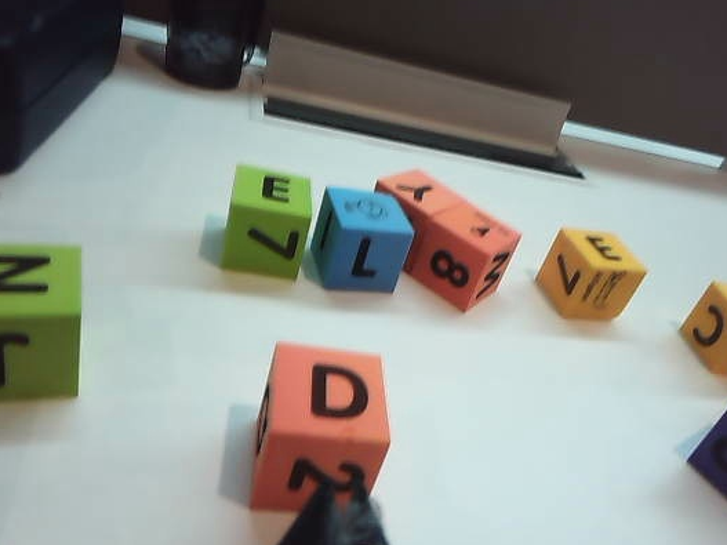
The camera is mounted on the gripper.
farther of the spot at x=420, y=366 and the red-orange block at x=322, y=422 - The spot at x=420, y=366.
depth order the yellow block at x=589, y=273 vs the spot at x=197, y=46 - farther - The spot at x=197, y=46.
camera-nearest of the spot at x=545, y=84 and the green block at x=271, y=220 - The green block at x=271, y=220.
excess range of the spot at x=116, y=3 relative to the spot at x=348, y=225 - 17.3 cm.
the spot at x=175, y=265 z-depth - 39.9 cm.
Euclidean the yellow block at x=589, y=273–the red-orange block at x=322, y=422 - 26.2 cm.
